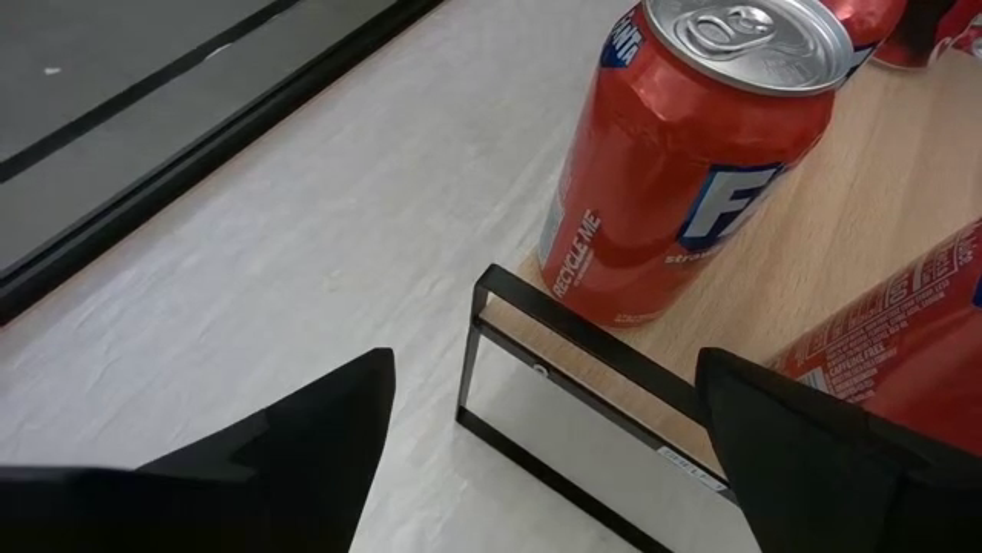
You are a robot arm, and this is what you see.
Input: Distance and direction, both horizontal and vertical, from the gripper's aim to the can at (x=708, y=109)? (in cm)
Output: right: 4.1 centimeters, then up: 5.3 centimeters
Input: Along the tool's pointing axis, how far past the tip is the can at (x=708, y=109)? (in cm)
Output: 2.9 centimeters
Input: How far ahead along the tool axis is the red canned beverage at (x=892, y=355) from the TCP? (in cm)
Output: 2.2 centimeters
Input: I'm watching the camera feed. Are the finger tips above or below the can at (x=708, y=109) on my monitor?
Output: below
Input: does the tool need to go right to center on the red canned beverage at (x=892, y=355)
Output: yes
